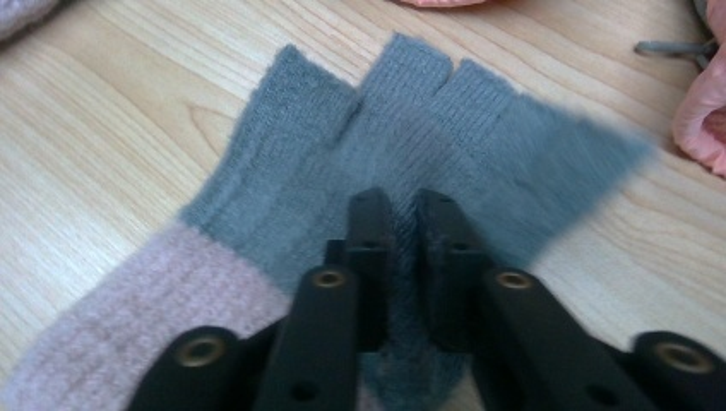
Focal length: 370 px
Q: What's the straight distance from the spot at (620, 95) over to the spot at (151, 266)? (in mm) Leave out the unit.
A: 172
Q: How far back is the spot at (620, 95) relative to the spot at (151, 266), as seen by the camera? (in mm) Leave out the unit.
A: 23
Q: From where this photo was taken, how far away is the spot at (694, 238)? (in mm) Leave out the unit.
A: 119
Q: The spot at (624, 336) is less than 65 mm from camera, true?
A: no
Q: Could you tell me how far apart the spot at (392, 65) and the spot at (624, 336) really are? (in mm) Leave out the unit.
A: 109
